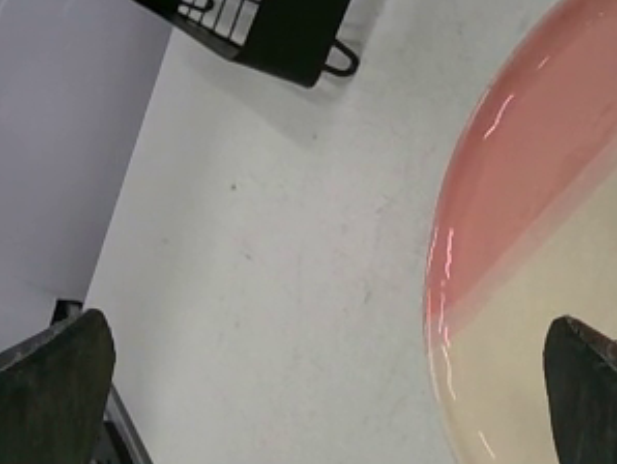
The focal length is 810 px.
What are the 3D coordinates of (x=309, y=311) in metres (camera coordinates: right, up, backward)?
(0.001, -0.045, -0.455)

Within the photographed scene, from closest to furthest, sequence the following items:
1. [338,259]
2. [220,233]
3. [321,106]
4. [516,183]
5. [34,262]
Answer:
[516,183] < [338,259] < [321,106] < [220,233] < [34,262]

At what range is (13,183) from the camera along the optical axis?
0.81 metres

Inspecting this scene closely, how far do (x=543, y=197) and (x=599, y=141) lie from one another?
0.097ft

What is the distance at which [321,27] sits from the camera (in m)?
0.44

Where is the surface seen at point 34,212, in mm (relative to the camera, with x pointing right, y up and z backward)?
(-274, 19, -831)

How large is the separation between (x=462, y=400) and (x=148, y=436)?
0.37m

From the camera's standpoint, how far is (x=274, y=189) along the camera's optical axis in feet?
1.72

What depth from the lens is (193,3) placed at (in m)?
0.67

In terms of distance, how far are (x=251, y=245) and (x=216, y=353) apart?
77 millimetres

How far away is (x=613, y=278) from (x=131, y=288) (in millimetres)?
529

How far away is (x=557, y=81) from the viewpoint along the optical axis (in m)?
0.30

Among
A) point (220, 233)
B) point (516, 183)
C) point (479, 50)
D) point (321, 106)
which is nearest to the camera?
point (516, 183)

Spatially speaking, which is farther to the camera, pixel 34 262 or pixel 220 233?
pixel 34 262

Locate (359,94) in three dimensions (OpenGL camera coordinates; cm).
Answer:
(2.9, 7.8, -46.0)

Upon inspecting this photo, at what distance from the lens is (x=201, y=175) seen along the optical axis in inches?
25.14

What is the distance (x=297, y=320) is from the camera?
46.4cm

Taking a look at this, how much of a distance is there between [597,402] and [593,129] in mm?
184

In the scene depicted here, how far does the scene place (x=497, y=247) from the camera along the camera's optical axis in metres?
0.31

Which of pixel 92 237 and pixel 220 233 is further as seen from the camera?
pixel 92 237

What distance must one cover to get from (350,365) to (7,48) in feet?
1.73

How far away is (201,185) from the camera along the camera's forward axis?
0.63 m
